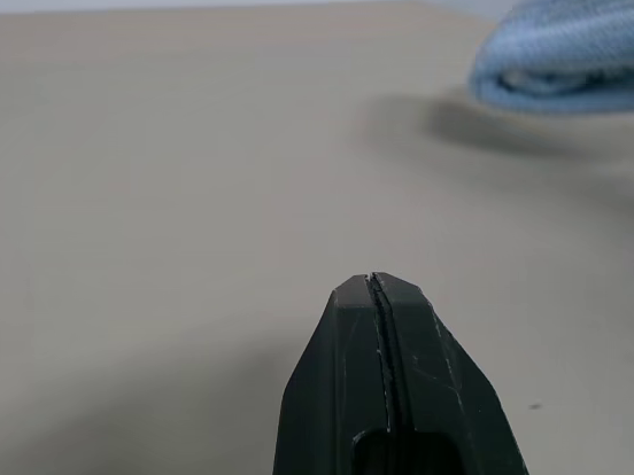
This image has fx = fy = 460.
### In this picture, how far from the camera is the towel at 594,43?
In camera coordinates, the towel at 594,43 has a depth of 0.225m.

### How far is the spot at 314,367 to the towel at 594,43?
The actual distance between the spot at 314,367 and the towel at 594,43 is close to 0.242m.

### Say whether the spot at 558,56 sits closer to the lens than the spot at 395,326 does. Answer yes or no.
No

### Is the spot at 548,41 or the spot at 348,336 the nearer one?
Between the spot at 548,41 and the spot at 348,336, the lens is nearest to the spot at 348,336.

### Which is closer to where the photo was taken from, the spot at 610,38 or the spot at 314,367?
Between the spot at 610,38 and the spot at 314,367, the one closer to the camera is the spot at 314,367.

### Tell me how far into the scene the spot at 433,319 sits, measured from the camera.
From where the picture was taken, the spot at 433,319 is about 0.073m away.

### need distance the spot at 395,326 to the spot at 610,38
The Euclidean distance from the spot at 395,326 to the spot at 610,38 measures 0.230m.

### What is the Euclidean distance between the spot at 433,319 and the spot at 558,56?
distance from the spot at 433,319 to the spot at 558,56 is roughly 0.225m

